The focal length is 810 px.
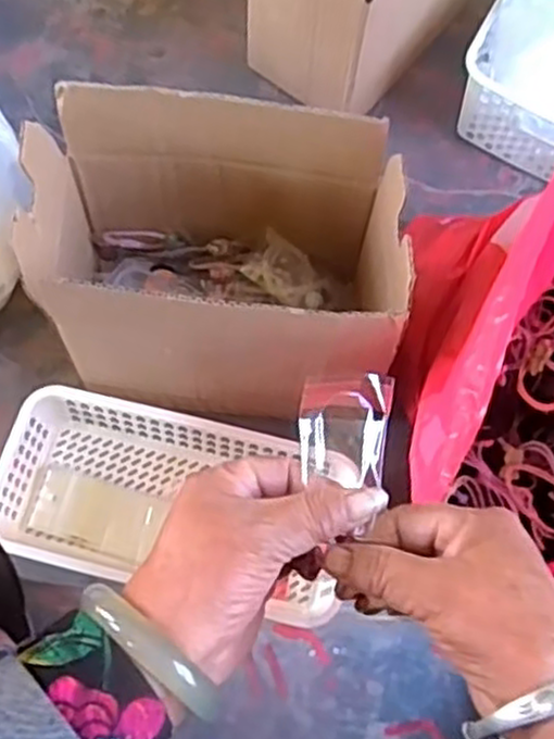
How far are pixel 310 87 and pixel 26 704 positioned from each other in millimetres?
618

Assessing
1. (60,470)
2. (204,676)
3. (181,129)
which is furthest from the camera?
(60,470)

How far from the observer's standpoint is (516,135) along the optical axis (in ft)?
2.417

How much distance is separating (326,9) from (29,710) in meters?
0.590

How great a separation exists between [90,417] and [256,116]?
0.271 m

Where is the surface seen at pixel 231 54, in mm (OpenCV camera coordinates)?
(-47, -326, 826)

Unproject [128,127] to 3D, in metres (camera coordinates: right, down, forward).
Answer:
(-0.101, -0.164, 0.543)

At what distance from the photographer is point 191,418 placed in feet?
2.094

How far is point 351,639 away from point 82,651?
1.698ft

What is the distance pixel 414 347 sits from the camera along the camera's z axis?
642 mm

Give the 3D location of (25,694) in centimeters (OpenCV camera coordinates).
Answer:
(-9.3, 12.1, 30.3)

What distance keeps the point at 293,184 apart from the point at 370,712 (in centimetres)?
49.2

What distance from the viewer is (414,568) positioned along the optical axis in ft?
1.082

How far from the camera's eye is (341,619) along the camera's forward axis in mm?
793

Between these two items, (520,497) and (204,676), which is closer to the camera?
(204,676)

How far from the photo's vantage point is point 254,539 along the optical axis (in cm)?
33.2

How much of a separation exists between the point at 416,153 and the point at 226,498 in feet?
1.820

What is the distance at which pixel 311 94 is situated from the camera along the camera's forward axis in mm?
766

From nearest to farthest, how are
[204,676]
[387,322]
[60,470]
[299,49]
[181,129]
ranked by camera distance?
[204,676]
[387,322]
[181,129]
[60,470]
[299,49]

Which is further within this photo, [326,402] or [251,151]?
[251,151]

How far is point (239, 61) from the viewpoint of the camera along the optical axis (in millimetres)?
823

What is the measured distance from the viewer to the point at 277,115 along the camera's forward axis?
52.9 cm

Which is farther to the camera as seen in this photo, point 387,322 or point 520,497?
point 520,497
